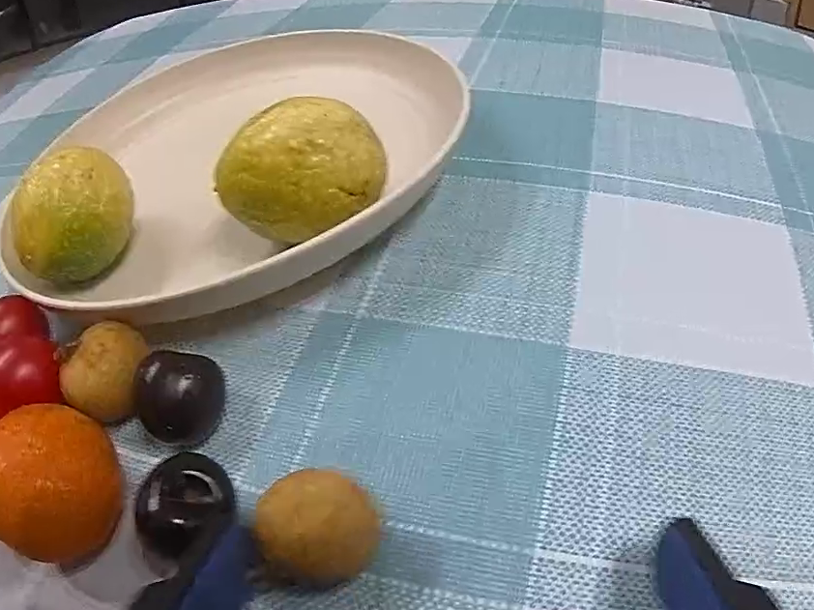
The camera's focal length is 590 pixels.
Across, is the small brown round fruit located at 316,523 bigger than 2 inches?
no
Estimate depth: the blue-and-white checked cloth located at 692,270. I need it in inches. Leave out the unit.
7.5
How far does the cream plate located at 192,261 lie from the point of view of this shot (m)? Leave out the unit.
0.201
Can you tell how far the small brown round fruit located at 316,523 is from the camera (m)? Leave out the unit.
0.118
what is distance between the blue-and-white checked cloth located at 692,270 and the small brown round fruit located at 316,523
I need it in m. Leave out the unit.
0.147
